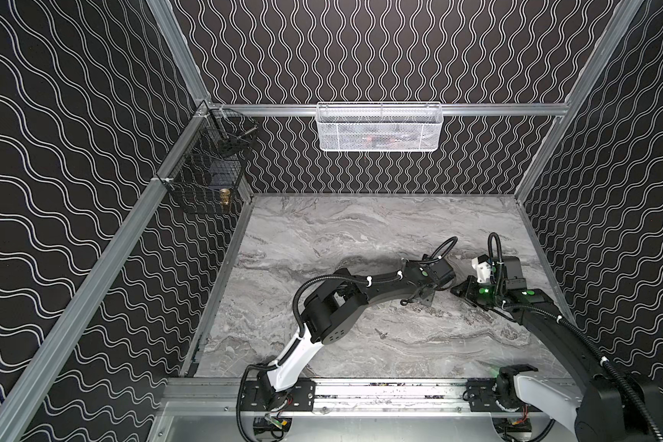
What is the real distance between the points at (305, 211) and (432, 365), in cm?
72.6
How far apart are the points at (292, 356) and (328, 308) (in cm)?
14.4
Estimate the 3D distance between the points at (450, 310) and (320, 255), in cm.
48.1
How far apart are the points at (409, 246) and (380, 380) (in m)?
0.460
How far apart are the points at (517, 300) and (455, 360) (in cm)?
32.1
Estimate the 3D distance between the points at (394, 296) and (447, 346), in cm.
35.1
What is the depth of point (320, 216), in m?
1.155
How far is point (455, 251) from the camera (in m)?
1.052
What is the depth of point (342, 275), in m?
0.556
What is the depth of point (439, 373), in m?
0.798
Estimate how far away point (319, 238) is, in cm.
108.3
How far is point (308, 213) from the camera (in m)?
1.158
